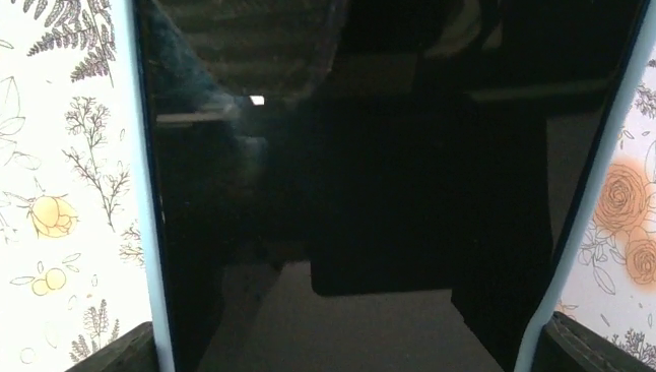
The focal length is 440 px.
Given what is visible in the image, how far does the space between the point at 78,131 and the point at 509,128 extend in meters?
0.180

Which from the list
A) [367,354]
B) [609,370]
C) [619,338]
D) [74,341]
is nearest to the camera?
[609,370]

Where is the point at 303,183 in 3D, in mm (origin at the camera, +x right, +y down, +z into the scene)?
(-4, 0, 73)

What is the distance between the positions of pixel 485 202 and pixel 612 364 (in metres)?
0.032

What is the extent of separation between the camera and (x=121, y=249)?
0.190 meters

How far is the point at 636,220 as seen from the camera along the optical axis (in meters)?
0.248

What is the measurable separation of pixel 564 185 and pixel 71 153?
0.189m

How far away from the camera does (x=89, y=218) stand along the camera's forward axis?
188 mm

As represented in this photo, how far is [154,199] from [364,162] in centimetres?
3.5

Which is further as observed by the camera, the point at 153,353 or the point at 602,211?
the point at 602,211

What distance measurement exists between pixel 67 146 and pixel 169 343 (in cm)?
13.9

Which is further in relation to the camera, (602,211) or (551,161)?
(602,211)

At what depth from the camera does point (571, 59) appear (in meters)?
0.066

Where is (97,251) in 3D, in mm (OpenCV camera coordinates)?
(-98, 28, 188)

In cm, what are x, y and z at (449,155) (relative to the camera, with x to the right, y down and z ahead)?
(2.1, -0.5, 7.3)

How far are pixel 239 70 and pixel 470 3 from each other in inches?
1.45

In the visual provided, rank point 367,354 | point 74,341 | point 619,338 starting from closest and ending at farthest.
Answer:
point 367,354, point 74,341, point 619,338

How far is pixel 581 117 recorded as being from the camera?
0.069 meters

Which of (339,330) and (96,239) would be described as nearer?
(339,330)

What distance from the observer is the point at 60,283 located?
0.185 meters

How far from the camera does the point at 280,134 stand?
69mm

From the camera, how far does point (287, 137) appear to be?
0.070m

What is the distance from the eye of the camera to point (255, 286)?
0.079 metres
